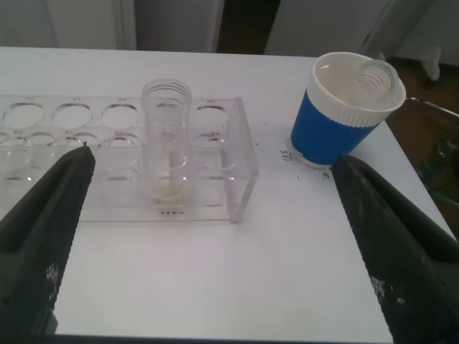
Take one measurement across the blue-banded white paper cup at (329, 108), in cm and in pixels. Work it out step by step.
Actual span ≈ 6.3 cm
Opposite edges: (303, 99), (377, 124)
Span in the image = √((377 − 303)² + (124 − 99)²) = 78 px
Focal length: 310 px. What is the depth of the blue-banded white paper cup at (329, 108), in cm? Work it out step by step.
Depth = focal length × actual span ÷ span in the image = 310 × 6.3 ÷ 78 = 25.0 cm
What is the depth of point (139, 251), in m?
0.250
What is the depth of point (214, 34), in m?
0.987
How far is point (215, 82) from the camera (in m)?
0.376
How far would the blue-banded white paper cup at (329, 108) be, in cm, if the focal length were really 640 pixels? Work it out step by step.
Depth = focal length × actual span ÷ span in the image = 640 × 6.3 ÷ 78 = 51.7 cm
